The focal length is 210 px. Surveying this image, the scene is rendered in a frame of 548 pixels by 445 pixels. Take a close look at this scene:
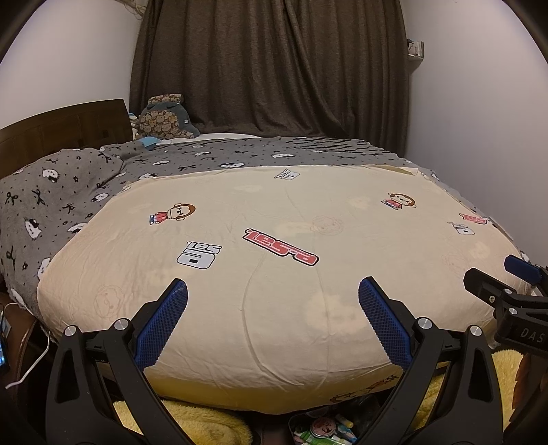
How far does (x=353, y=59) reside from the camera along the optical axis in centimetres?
134.2

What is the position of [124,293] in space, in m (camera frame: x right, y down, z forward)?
(-0.232, 0.114, 0.252)

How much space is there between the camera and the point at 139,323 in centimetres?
6.2

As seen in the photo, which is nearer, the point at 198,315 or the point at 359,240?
the point at 198,315

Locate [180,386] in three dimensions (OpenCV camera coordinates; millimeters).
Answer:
(-120, 211, 186)

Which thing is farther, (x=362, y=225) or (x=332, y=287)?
(x=362, y=225)

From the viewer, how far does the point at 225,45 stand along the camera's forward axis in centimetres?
126.5

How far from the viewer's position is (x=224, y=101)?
1514 mm

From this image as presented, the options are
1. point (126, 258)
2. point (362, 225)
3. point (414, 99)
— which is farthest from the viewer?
point (414, 99)

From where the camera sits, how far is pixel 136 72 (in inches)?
49.36

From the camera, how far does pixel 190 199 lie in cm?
53.8

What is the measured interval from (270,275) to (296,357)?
0.12m

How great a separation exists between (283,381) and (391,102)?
2095 millimetres

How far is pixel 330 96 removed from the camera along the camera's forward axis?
1.51 m

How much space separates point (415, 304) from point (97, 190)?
3.421 ft

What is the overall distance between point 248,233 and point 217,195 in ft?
0.69

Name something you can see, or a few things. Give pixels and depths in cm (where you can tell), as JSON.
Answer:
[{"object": "plush toy", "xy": [164, 116], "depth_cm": 141.1}, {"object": "cream duvet", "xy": [274, 212], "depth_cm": 45.9}, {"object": "wooden headboard", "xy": [61, 123]}, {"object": "grey patterned blanket", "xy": [69, 191]}, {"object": "white cable", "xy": [32, 366]}]

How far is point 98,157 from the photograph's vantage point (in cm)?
70.4
